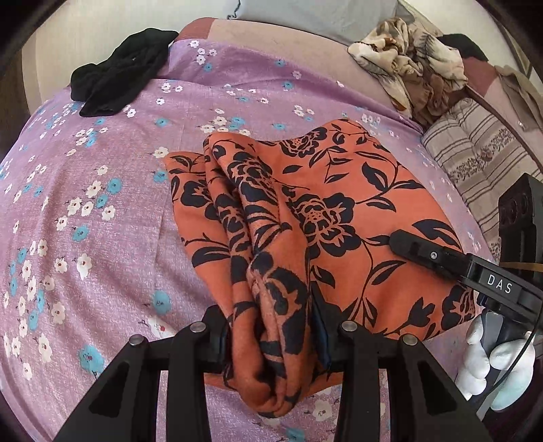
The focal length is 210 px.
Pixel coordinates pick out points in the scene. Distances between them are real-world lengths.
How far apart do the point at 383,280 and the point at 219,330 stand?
117 mm

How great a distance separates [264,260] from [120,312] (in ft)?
0.43

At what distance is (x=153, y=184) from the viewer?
0.681 feet

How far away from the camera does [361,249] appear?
0.14 metres

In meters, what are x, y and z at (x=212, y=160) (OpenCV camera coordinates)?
(-0.046, -0.058, 0.155)

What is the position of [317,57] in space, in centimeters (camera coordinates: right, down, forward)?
(12.3, -46.6, 39.4)

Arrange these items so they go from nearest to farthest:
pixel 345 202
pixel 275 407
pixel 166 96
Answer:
1. pixel 275 407
2. pixel 345 202
3. pixel 166 96

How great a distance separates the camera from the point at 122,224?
17.0cm

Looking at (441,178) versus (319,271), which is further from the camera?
(441,178)

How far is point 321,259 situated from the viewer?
137 millimetres

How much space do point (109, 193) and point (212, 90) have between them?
30.4cm

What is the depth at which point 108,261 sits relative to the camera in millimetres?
145

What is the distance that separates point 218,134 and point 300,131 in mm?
213

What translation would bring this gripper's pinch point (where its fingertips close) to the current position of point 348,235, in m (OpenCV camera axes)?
(0.060, -0.033, 0.021)

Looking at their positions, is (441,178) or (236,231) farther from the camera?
(441,178)

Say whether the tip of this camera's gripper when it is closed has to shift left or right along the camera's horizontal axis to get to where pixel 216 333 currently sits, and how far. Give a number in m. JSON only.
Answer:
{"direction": "left", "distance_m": 0.022}

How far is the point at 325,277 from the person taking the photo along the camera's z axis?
0.13m

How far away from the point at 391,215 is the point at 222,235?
0.420ft

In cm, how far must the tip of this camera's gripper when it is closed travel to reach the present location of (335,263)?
4.7

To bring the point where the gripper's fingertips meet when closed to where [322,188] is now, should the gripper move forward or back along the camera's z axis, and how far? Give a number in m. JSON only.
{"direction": "forward", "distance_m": 0.051}

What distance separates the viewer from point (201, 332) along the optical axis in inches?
2.91

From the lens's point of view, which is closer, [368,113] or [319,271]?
[319,271]

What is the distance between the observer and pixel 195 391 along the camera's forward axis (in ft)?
0.15

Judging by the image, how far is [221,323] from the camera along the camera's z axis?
8.5cm

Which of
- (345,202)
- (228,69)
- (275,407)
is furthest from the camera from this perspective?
(228,69)

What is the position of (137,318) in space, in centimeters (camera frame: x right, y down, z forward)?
(-10.2, 6.4, 12.6)

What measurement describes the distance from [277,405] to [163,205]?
20.0cm
